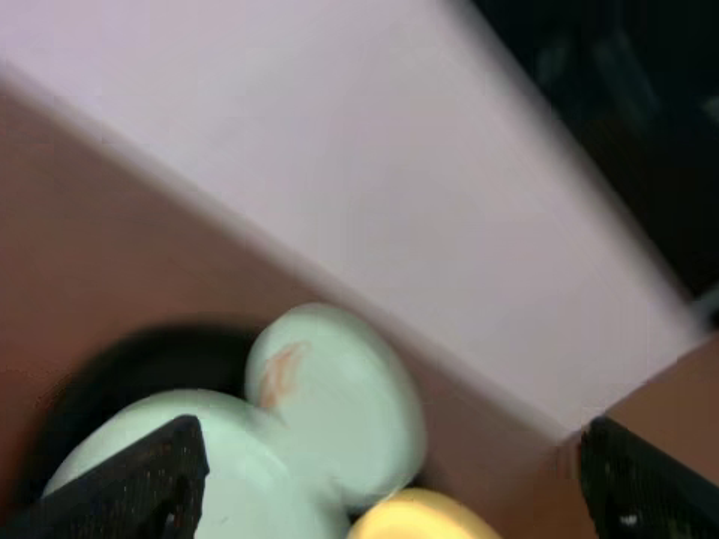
The distance from the camera to the point at x=268, y=108 comes out to 55.4 cm.
The distance from the camera to the plates at x=337, y=397 comes out to 48.6 cm.
The point at x=683, y=244 lies at roughly 84.2 cm from the camera.
Taking depth into account, the plates at x=337, y=397 and the point at x=613, y=285 are 62.8 cm apart.
